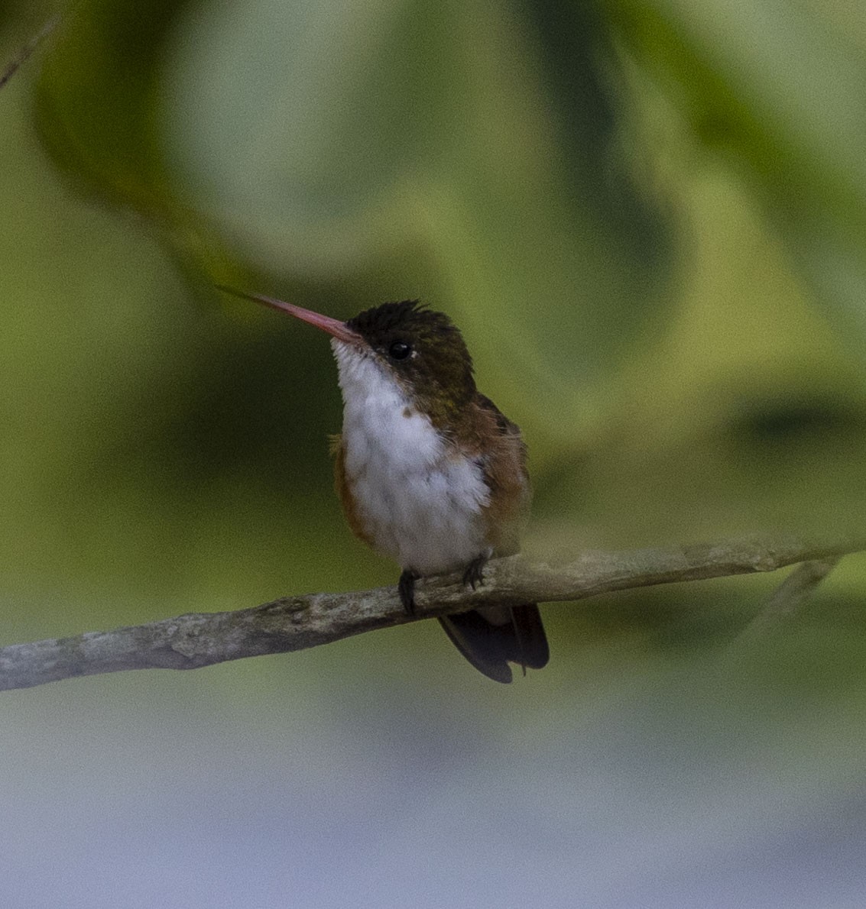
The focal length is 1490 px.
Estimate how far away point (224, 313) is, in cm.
21.4
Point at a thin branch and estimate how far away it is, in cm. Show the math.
Pixel: (787, 599)
Edges: (737, 646), (837, 558)
Span in pixels = √((837 − 737)² + (646 − 558)²) = 133 px
True span ≈ 1.9 cm
Distance = focal length × true span ÷ span in pixels = 1490 × 1.9 ÷ 133 = 21.3 cm
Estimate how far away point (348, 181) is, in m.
0.212
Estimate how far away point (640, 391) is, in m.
0.213
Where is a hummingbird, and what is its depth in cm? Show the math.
Pixel: (430, 467)
Edges: (364, 312), (510, 680)
Span in pixels = √((510 − 364)² + (680 − 312)²) = 396 px
True span ≈ 5.9 cm
Distance = focal length × true span ÷ span in pixels = 1490 × 5.9 ÷ 396 = 22.2 cm
